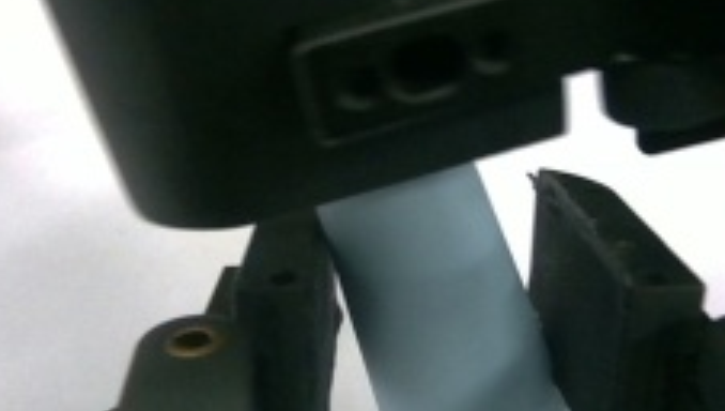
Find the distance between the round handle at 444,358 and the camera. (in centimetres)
Around 9 cm.

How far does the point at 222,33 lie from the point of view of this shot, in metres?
Around 0.07 m.

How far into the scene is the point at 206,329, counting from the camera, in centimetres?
Around 7 cm.

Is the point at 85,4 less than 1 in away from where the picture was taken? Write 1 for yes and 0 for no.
0

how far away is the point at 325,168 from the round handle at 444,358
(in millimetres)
Around 34 mm.

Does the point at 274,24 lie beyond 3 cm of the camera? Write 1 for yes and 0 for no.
1

